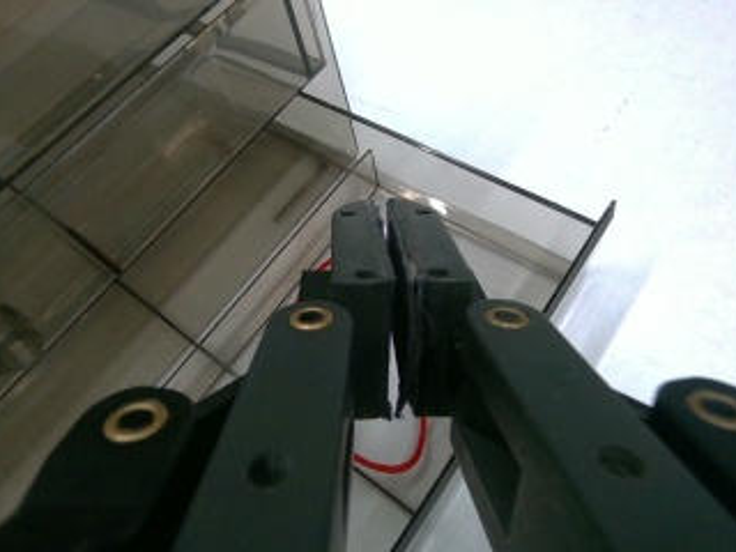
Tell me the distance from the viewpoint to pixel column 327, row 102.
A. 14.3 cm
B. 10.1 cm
A.

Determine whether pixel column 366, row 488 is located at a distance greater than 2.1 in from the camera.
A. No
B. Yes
B.

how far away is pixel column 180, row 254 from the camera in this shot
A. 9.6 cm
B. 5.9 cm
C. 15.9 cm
C.

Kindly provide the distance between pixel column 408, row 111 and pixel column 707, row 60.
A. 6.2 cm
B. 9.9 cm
B.

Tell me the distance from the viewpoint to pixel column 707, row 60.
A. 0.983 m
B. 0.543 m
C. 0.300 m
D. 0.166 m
D.

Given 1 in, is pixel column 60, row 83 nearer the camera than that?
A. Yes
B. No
B.

